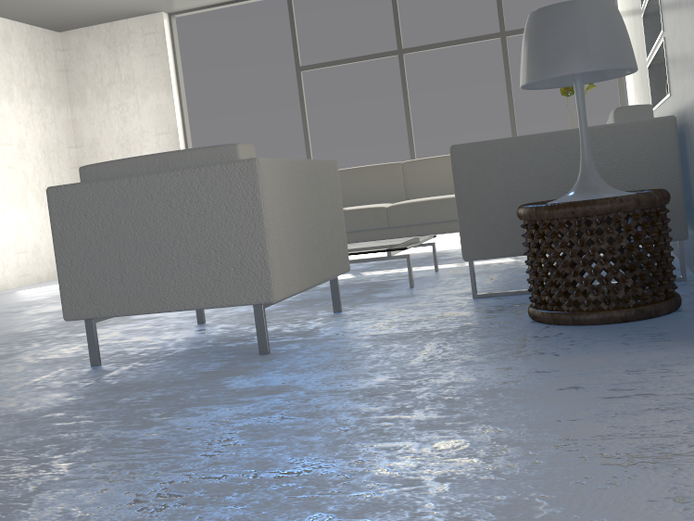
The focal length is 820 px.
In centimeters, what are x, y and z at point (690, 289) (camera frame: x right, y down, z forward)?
(115, 10, 273)

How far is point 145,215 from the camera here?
8.39 ft

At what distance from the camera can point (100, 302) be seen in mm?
2637

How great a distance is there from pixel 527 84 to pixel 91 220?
4.74ft

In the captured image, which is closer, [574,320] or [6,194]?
[574,320]

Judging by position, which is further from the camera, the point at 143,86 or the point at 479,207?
the point at 143,86

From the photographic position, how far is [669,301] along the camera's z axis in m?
2.34

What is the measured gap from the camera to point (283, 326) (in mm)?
3042

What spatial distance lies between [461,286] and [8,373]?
5.99 ft

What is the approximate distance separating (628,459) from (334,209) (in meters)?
1.98

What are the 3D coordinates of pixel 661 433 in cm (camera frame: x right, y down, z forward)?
(51, 28, 134)

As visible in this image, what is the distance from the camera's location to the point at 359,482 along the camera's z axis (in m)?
1.29

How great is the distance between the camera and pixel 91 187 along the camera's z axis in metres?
2.60

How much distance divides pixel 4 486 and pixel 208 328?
5.71ft

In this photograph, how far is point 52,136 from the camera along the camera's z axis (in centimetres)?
819

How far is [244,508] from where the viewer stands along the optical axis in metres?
1.24

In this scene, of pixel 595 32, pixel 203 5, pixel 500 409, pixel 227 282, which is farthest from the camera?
pixel 203 5

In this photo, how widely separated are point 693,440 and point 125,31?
7917mm

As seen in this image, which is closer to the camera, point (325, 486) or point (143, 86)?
point (325, 486)

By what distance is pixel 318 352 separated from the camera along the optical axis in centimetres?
243

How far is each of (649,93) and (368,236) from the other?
1.93 meters

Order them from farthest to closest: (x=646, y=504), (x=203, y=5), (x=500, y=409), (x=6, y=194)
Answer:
(x=203, y=5) > (x=6, y=194) > (x=500, y=409) > (x=646, y=504)

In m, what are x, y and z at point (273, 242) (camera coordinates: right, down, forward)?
(-0.22, -0.06, 2.49)
